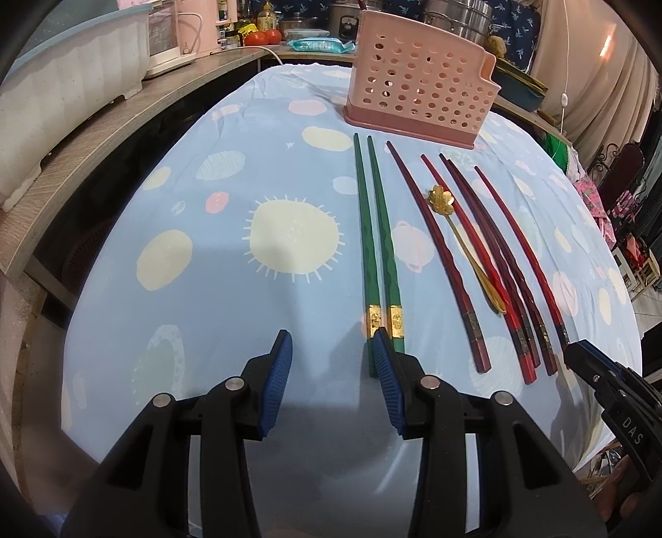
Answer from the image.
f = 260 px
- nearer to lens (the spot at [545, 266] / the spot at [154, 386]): the spot at [154, 386]
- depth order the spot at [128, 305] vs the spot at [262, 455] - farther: the spot at [128, 305]
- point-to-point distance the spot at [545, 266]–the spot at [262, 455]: 27.0cm
